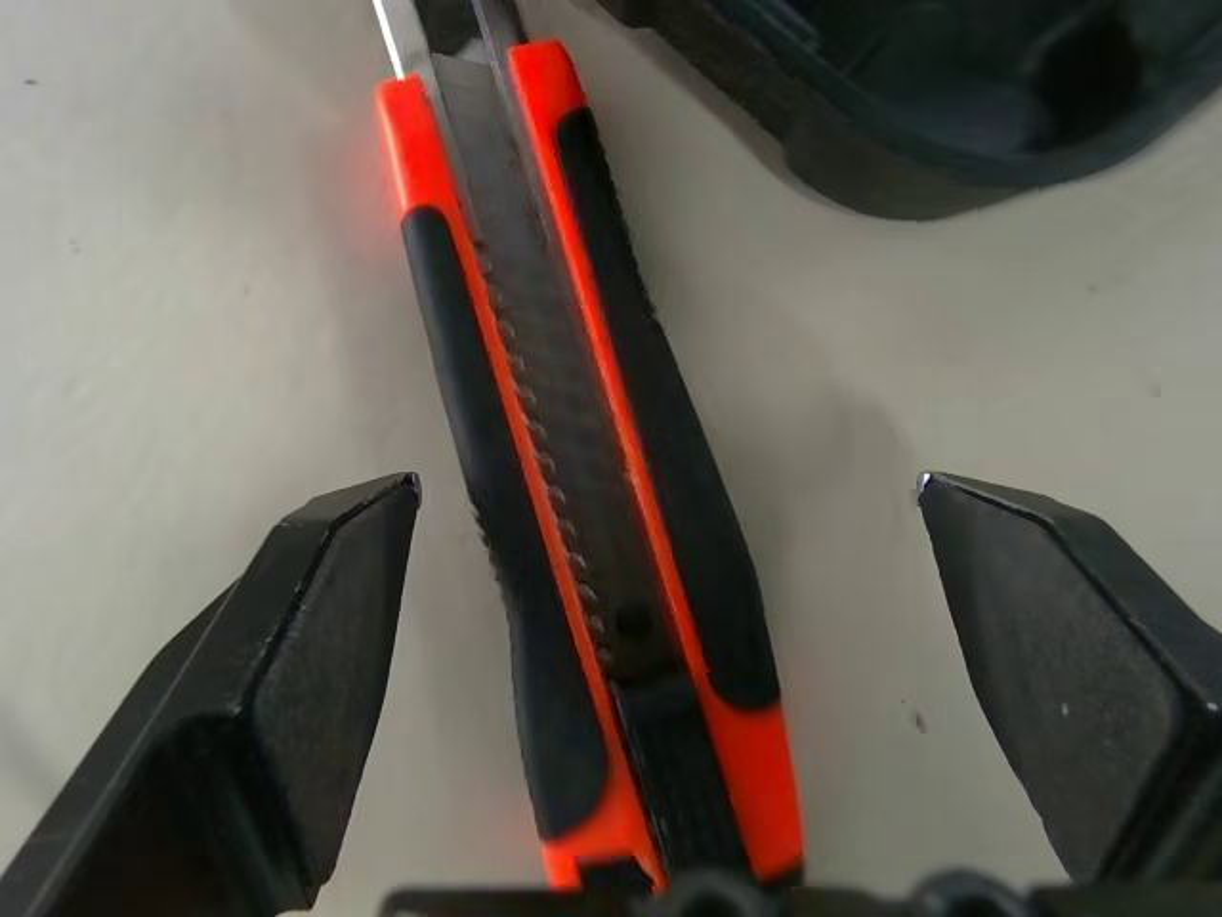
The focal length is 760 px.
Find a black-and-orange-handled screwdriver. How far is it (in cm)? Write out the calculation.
Pixel: (652, 725)
Opposite edges: (462, 468), (696, 414)
Size in the image = sqrt((696 - 462)^2 + (468 - 414)^2) = 240 px
Physical size ≈ 3.3 cm
Distance = focal length * physical size / size in the image = 760 * 3.3 / 240 = 10.4 cm
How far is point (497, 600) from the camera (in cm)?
10.9
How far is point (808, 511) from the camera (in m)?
0.114
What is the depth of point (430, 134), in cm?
10.3
